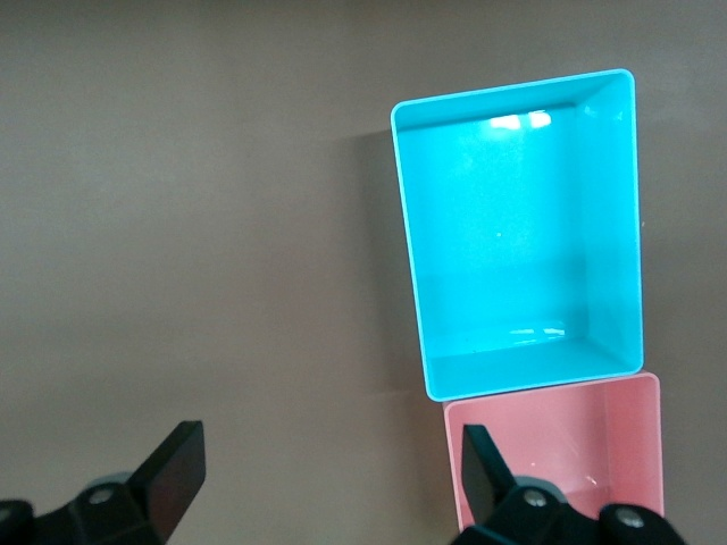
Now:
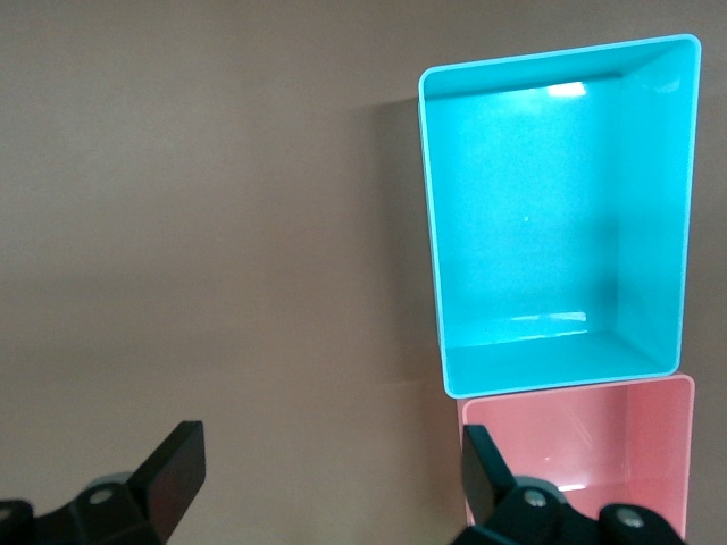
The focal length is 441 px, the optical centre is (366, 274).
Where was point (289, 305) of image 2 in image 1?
[281, 322]
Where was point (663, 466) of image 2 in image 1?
[639, 465]
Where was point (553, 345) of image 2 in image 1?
[529, 352]
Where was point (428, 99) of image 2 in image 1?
[401, 130]
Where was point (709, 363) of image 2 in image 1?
[678, 367]
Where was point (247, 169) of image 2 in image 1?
[241, 197]
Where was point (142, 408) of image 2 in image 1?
[144, 423]
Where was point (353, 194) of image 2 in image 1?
[339, 217]
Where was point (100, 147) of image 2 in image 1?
[108, 180]
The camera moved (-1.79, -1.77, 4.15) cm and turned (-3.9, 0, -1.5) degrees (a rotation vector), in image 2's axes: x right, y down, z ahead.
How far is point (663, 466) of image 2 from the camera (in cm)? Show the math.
Same point in image 1: (639, 465)
Lens distortion: small
With the camera's turn undone = (639, 465) rotated by (3.9, 0, 1.5) degrees = (627, 437)
Parallax in x = 627 - 663 = -36 px
Pixels from centre = 627 - 366 = 261 px
Depth = (focal length * move right - pixels from centre * move ahead) / parallax = (441 * (-1.79) - 261 * 4.15) / (-36) = (-789.39 - 1083.15) / (-36) = -1872.54 / (-36) = 52.0 cm
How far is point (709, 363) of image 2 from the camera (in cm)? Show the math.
Same point in image 1: (678, 367)
Lens distortion: small
With the camera's turn undone = (678, 367) rotated by (3.9, 0, 1.5) degrees = (672, 344)
Parallax in x = 672 - 709 = -37 px
Pixels from centre = 672 - 366 = 306 px
Depth = (focal length * move right - pixels from centre * move ahead) / parallax = (441 * (-1.79) - 306 * 4.15) / (-37) = (-789.39 - 1269.9) / (-37) = -2059.29 / (-37) = 55.7 cm
